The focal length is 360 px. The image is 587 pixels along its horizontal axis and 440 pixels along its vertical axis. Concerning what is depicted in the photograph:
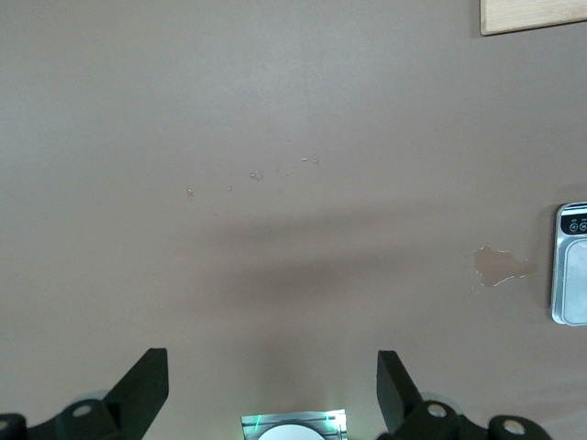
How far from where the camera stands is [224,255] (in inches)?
22.95

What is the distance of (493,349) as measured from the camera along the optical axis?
0.61 meters

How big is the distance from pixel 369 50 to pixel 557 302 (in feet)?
1.61

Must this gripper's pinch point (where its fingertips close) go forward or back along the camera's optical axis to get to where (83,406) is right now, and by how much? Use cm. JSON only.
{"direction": "back", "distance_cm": 6.1}

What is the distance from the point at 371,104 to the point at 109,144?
0.40 meters

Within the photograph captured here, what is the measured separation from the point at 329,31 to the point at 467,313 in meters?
0.50

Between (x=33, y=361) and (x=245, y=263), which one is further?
(x=33, y=361)

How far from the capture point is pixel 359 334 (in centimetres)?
61.2

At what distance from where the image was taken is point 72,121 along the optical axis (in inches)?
21.07

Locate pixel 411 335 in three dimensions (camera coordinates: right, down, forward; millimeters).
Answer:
(198, 192, 611)

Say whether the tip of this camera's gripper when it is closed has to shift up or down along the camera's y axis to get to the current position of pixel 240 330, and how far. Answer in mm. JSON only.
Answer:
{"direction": "down", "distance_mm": 123}

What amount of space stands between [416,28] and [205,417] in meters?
0.74

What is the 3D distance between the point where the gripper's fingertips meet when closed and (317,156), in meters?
0.41

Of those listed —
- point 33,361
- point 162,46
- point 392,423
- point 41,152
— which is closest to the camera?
point 392,423

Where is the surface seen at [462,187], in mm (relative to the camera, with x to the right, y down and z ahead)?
(257, -57, 547)

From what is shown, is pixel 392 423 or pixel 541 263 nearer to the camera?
pixel 392 423

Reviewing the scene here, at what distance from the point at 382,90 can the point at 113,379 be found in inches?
26.72

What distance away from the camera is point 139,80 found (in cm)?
51.9

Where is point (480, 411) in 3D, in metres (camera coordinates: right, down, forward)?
(0.337, 0.343, 0.645)

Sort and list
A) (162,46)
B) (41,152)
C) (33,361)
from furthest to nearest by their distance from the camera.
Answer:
1. (33,361)
2. (41,152)
3. (162,46)

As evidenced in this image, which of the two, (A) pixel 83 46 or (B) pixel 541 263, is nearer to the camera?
(A) pixel 83 46

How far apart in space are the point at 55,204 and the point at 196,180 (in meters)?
0.24

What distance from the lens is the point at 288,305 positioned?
60.2 centimetres

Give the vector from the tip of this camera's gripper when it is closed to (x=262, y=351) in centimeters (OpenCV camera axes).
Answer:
(-4.9, 16.3, 46.1)

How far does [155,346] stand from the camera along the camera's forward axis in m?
0.63

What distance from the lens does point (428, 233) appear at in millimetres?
566

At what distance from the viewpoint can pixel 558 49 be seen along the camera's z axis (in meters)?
0.50
